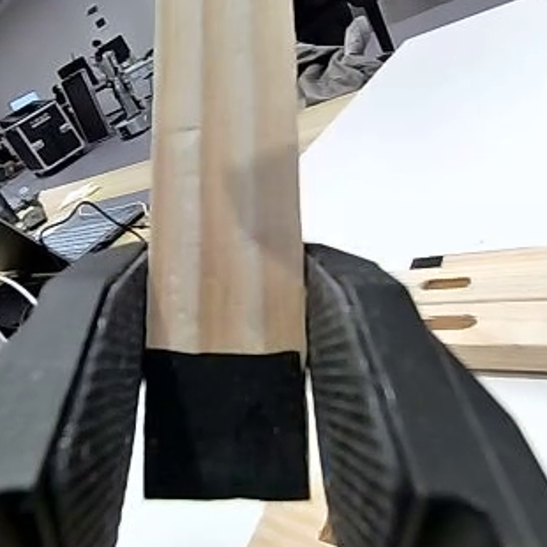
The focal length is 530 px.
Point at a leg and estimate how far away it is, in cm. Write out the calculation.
Pixel: (223, 71)
Edge pixels: (153, 154), (297, 152)
Size in pixels = √((297 − 153)² + (154 − 152)²) = 144 px
Physical size ≈ 2.7 cm
Depth = focal length × physical size / size in pixels = 530 × 2.7 / 144 = 9.9 cm
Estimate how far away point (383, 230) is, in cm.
47.2
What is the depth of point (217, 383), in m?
0.09
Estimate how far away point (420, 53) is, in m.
0.86
